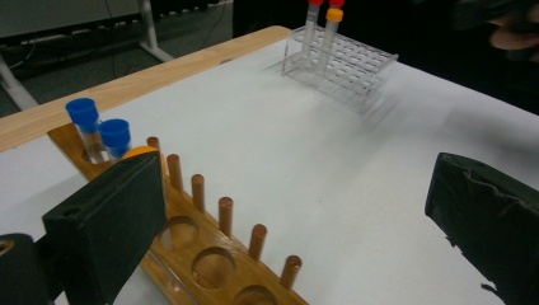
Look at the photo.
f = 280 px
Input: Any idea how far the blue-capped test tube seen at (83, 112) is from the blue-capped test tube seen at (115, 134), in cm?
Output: 3.3 cm
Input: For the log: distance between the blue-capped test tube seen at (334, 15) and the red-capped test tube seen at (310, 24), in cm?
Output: 6.3 cm
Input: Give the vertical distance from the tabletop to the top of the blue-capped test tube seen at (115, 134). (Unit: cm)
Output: 12.1 cm
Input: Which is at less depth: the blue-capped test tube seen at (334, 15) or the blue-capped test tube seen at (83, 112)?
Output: The blue-capped test tube seen at (83, 112)
